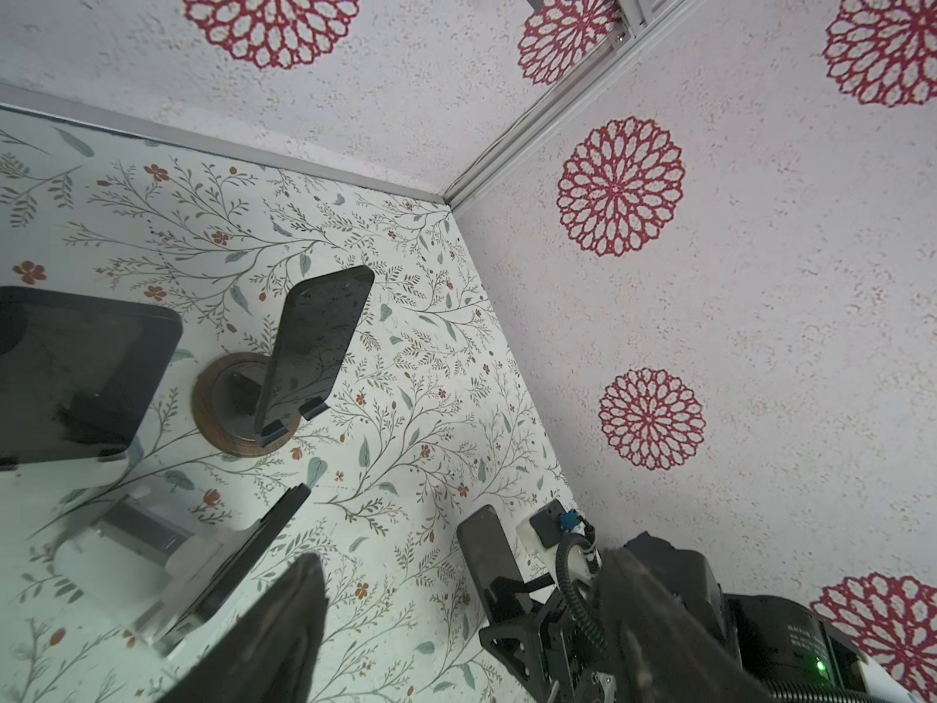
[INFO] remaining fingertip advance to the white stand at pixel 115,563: 10.5 cm
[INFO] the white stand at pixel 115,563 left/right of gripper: left
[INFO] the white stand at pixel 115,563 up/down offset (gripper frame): 13.6 cm down
